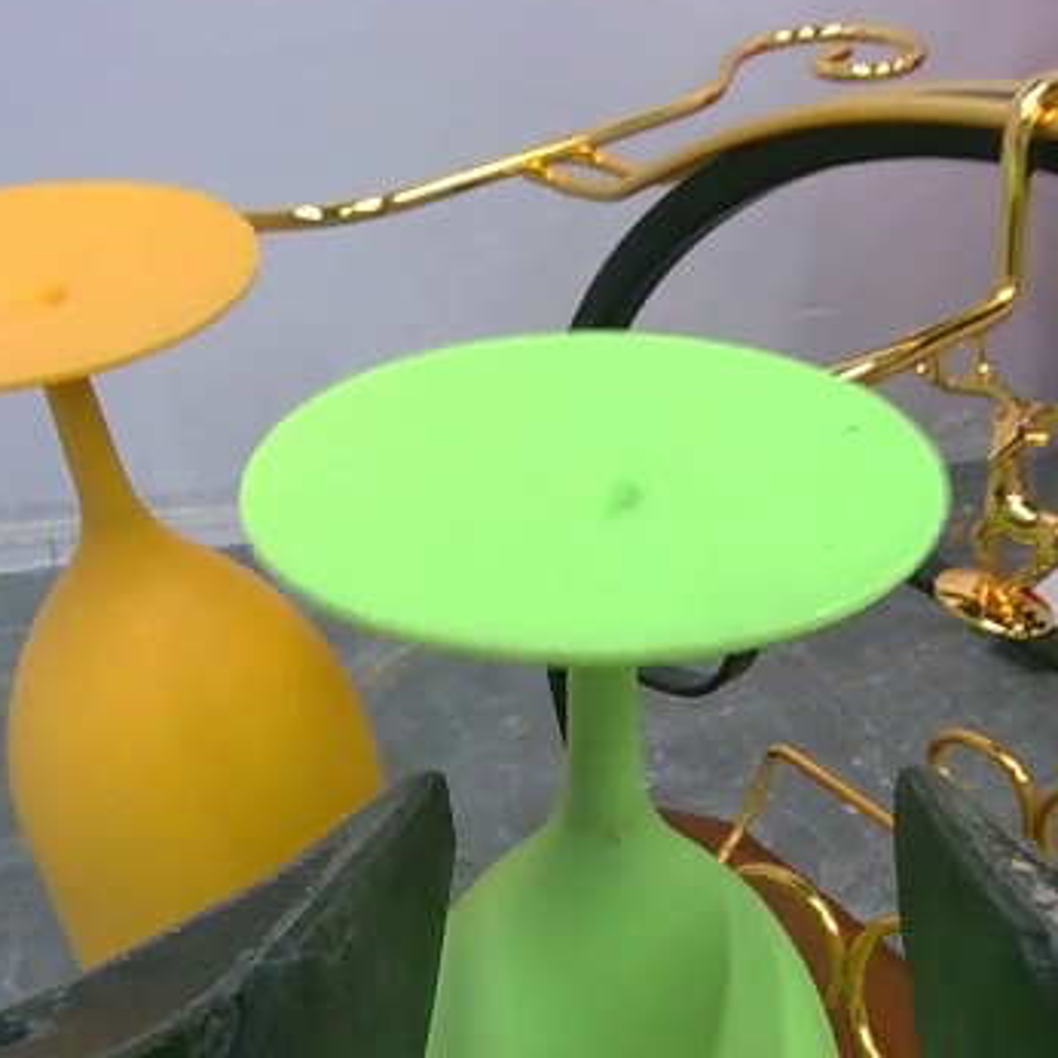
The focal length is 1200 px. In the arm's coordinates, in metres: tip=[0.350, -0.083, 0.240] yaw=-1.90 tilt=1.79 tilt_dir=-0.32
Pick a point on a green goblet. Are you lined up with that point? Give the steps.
Green goblet: at (591, 503)
Where the gripper would land, going straight down: (669, 794)
Error right in the picture ~ -0.010 m
Error up in the picture ~ -0.002 m
Picture right, in the arm's axes = (cos(yaw), sin(yaw)) = (cos(-1.90), sin(-1.90)) = (-0.323, -0.946)
Picture up, in the arm's axes = (-sin(yaw), cos(yaw)) = (0.946, -0.323)
Move = error right * picture right + error up * picture up = -0.010 * (-0.323, -0.946) + (-0.002) * (0.946, -0.323) = (0.001, 0.010) m
New position = tip + move = (0.350, -0.083) + (0.001, 0.010) = (0.351, -0.073) m
Length of the move = sqrt(0.001**2 + 0.010**2) = 0.010 m
Lined up (within 0.02 m)? 0.010 < 0.02, so yes
